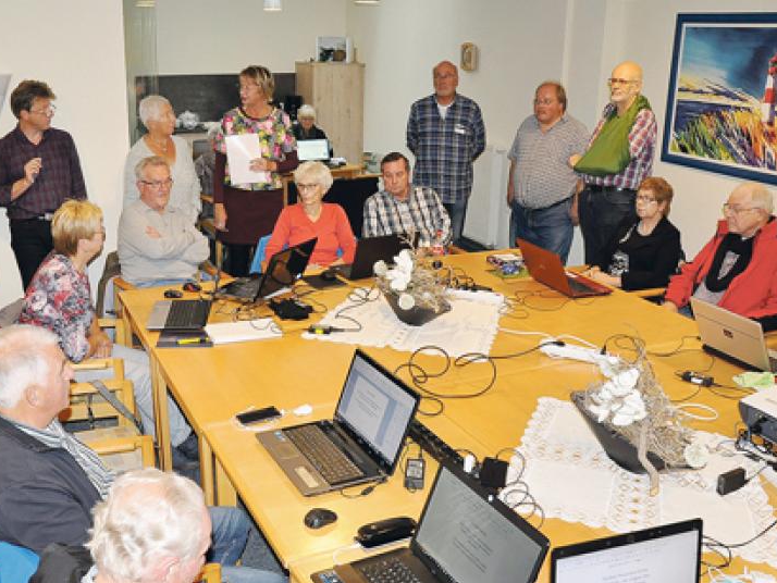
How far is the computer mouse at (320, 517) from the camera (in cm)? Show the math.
Edges: (303, 518), (337, 518)
Real size ≈ 9.5 cm
Size in pixels = 337 - 303 = 34 px
Focal length ≈ 820 px
Distance from the camera = focal length × real size / size in pixels = 820 × 9.5 / 34 = 229.1 cm
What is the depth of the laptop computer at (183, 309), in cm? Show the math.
Edges: (152, 309), (210, 309)
Real size ≈ 27.8 cm
Size in pixels = 210 - 152 = 58 px
Distance from the camera = focal length × real size / size in pixels = 820 × 27.8 / 58 = 393.0 cm
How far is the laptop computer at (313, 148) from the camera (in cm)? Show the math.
Edges: (296, 150), (330, 149)
Real size ≈ 35.2 cm
Size in pixels = √((330 - 296)² + (150 - 149)²) = 34 px
Distance from the camera = focal length × real size / size in pixels = 820 × 35.2 / 34 = 848.9 cm
